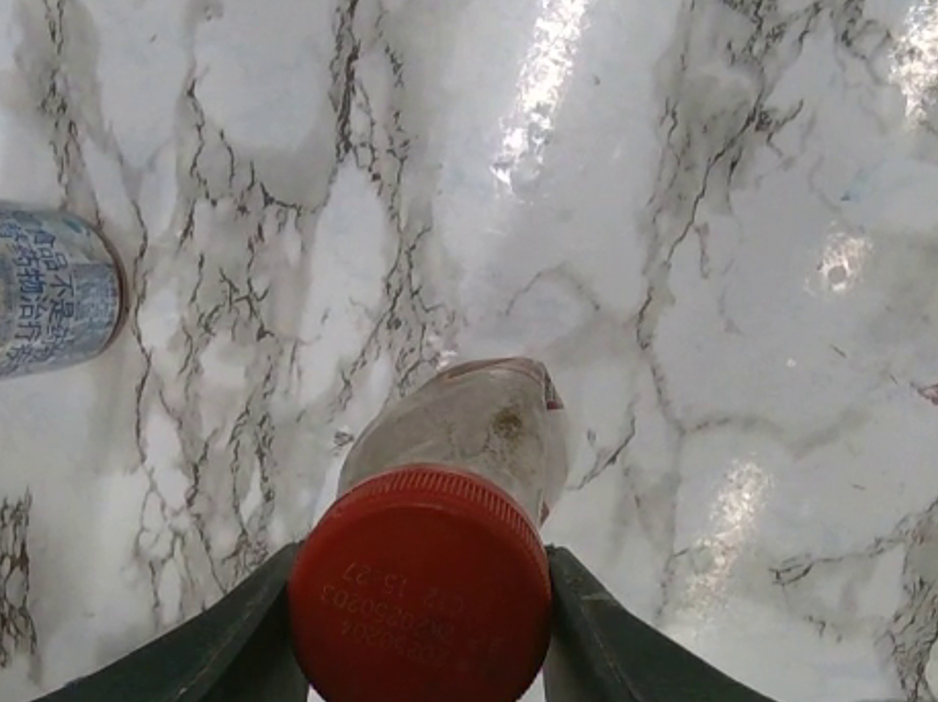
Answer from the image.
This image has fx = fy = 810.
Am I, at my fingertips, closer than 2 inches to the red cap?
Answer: Yes.
